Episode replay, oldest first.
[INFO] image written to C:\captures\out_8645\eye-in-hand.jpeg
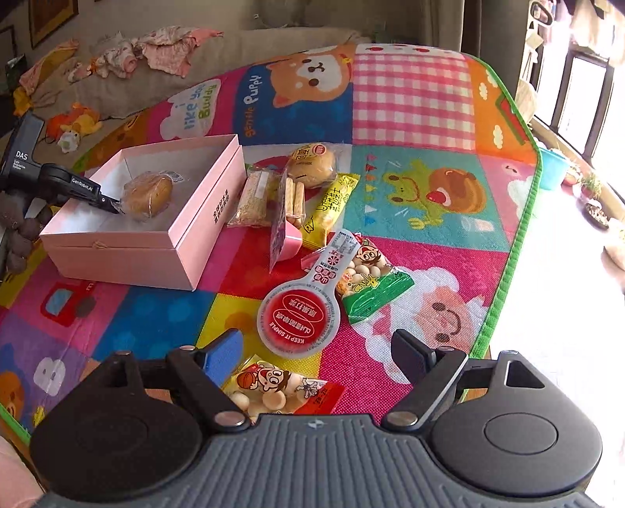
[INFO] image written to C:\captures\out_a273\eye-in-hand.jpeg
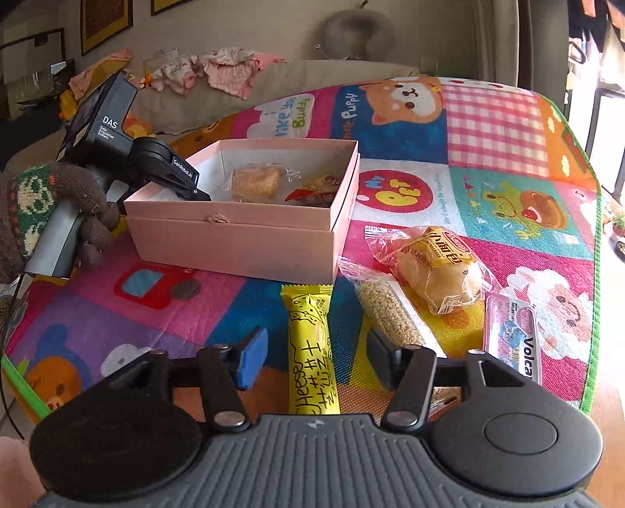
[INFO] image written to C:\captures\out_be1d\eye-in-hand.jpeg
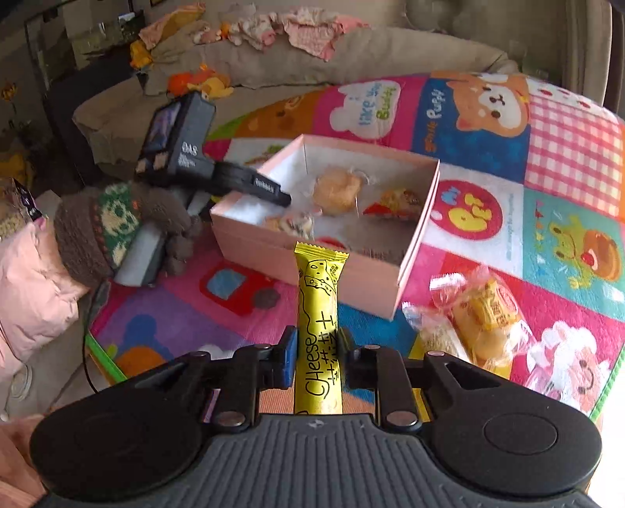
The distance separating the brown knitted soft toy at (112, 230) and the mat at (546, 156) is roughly 57cm.
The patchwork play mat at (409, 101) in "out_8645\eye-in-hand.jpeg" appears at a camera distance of 39cm.
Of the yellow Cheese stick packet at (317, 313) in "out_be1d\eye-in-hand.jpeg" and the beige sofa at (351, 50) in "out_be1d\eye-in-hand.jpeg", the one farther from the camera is the beige sofa.
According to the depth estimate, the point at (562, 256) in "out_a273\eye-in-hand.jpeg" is 25cm from the camera.
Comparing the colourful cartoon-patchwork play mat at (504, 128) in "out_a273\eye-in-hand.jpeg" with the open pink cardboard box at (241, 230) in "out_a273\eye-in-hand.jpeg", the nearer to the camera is the open pink cardboard box.
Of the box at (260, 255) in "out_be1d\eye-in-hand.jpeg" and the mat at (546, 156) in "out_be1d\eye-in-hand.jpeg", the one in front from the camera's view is the box.
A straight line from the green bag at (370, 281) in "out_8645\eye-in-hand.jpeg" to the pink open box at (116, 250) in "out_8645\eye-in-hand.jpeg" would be 22cm long.
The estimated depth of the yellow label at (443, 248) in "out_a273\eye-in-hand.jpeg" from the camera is 20cm.
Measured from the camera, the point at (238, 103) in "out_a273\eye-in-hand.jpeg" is 113cm away.
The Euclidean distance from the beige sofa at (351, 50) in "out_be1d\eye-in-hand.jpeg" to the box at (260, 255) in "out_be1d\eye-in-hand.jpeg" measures 107cm.
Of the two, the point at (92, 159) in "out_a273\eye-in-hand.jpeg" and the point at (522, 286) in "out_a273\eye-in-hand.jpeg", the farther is the point at (522, 286) in "out_a273\eye-in-hand.jpeg".
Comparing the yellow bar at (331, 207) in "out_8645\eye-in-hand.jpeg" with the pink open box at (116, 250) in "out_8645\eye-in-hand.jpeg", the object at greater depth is the yellow bar.
